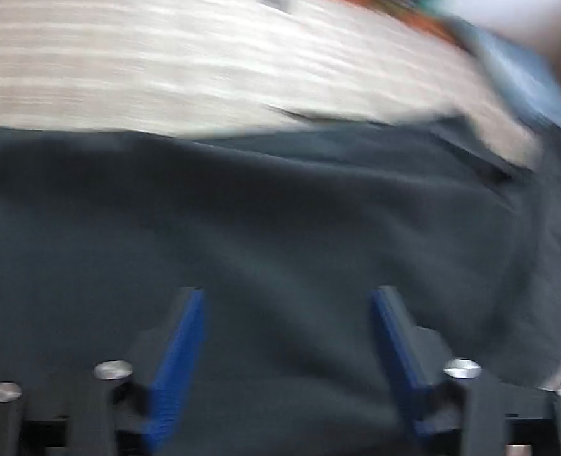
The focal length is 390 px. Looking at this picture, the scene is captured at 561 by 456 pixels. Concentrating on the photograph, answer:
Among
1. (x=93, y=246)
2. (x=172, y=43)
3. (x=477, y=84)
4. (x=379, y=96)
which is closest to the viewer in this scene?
(x=93, y=246)

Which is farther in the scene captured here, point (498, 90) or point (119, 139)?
point (498, 90)

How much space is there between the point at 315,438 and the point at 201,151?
174mm

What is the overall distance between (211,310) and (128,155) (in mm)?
102

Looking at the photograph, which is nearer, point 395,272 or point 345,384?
point 345,384

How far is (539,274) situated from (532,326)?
0.062 m

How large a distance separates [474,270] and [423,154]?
10.6 cm

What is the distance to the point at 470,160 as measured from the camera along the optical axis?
33.6 centimetres

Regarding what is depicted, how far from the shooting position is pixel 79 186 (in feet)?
0.637

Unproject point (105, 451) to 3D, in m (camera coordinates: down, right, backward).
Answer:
(0.041, -0.031, -0.057)

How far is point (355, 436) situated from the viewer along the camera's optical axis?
0.184m

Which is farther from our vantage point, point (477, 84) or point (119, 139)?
point (477, 84)

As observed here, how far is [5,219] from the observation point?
168 millimetres

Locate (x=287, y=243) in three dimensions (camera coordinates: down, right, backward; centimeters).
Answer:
(0.9, 0.4, -22.8)

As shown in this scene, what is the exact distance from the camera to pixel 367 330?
21.7 cm

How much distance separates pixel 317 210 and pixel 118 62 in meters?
0.183

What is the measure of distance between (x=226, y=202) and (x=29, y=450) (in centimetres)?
17.8

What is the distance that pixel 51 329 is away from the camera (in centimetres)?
15.5

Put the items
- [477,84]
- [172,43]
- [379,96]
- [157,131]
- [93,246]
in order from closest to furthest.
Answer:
1. [93,246]
2. [157,131]
3. [172,43]
4. [379,96]
5. [477,84]

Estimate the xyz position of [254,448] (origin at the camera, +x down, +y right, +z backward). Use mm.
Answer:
(106, -13, -165)

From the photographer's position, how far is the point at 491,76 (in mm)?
529

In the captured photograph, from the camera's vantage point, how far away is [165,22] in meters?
0.297

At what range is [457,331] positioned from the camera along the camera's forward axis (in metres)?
0.242
